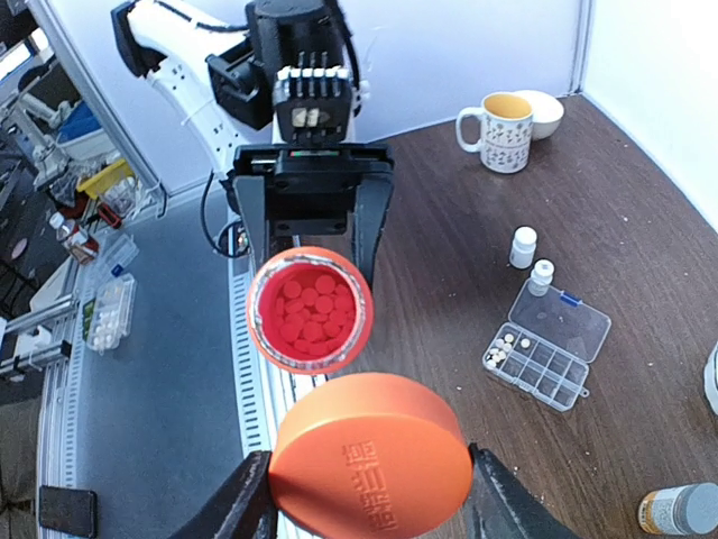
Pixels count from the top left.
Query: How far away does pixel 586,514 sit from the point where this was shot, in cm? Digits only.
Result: 31.6
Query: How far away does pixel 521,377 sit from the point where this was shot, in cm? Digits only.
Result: 42.6
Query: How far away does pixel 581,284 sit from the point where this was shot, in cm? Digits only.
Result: 48.2
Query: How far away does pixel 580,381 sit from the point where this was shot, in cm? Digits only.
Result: 39.9
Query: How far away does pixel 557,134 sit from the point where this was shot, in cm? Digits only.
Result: 66.7
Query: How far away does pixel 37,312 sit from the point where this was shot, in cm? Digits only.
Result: 62.5
